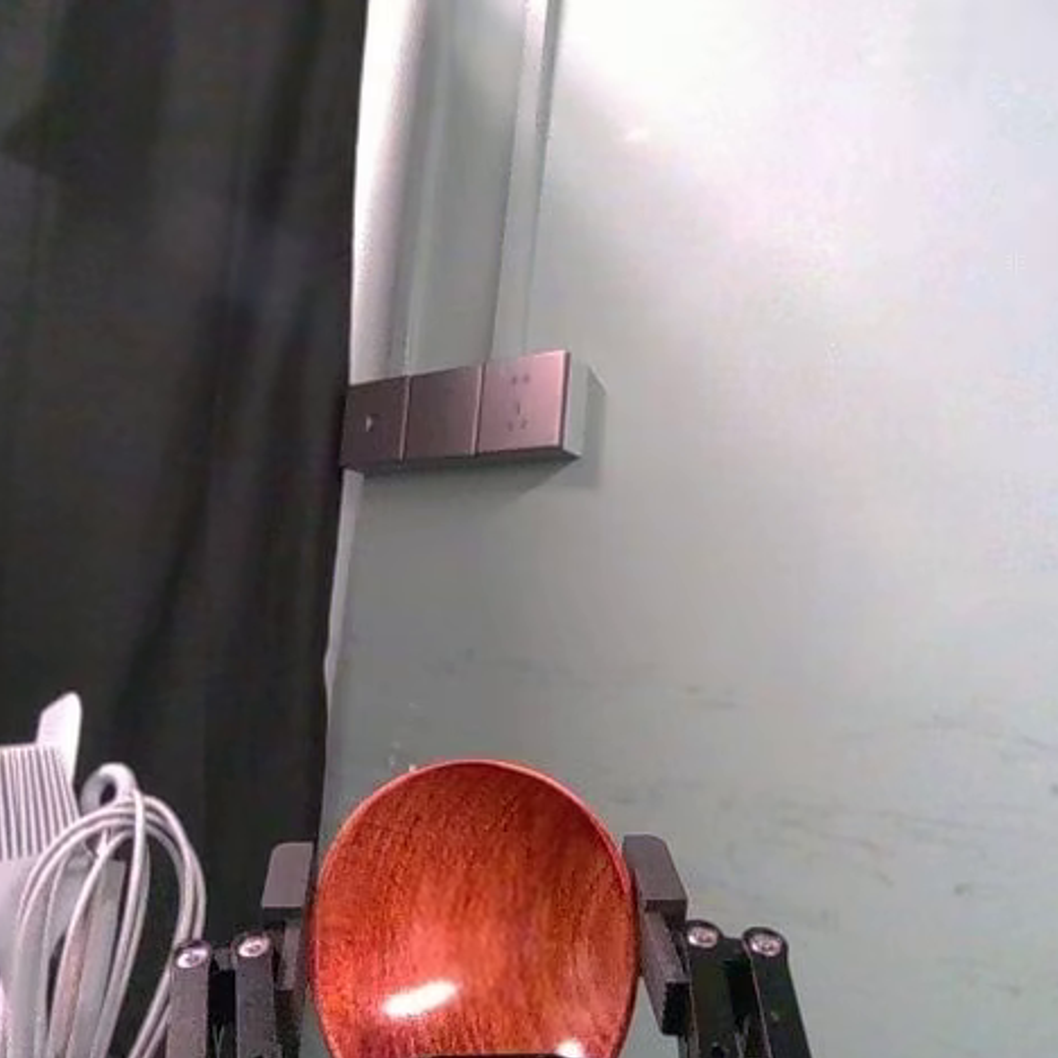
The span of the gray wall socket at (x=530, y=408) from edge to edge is 3 inches.
